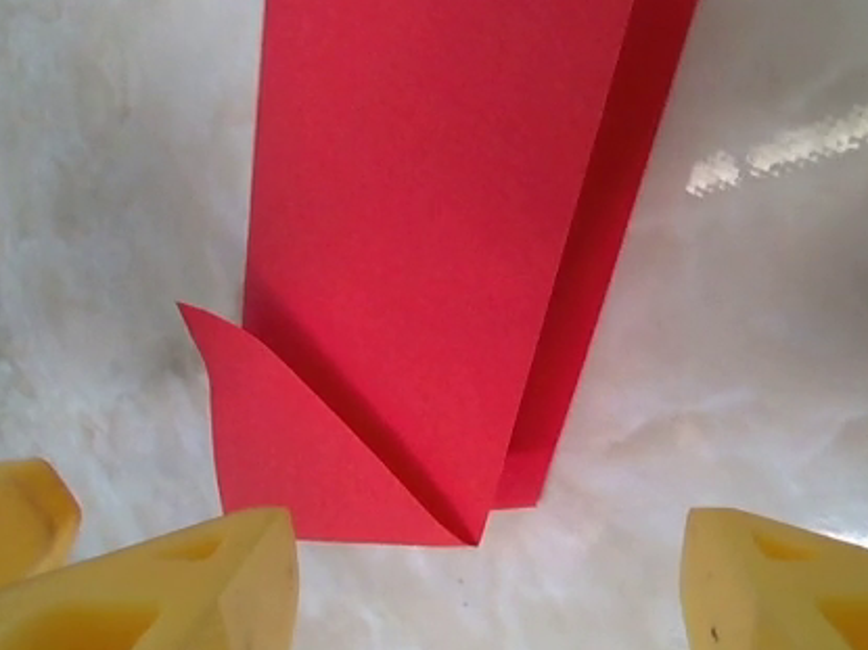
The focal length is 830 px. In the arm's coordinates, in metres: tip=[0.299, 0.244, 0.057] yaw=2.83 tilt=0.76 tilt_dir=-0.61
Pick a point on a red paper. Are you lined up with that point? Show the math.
Red paper: at (469, 61)
Going straight down, the gripper lands at: (683, 415)
Gap right in the picture ~ -0.035 m
Gap up in the picture ~ 0.053 m
Picture right, in the arm's axes = (cos(yaw), sin(yaw)) = (cos(2.83), sin(2.83)) = (-0.952, 0.307)
Picture up, in the arm's axes = (-sin(yaw), cos(yaw)) = (-0.307, -0.952)
Move = gap right * picture right + gap up * picture up = -0.035 * (-0.952, 0.307) + 0.053 * (-0.307, -0.952) = (0.017, -0.061) m
New position = tip + move = (0.299, 0.244) + (0.017, -0.061) = (0.316, 0.183) m
Length of the move = sqrt(0.017**2 + (-0.061)**2) = 0.063 m
Lined up (within 0.02 m)? 0.063 >= 0.02, so no
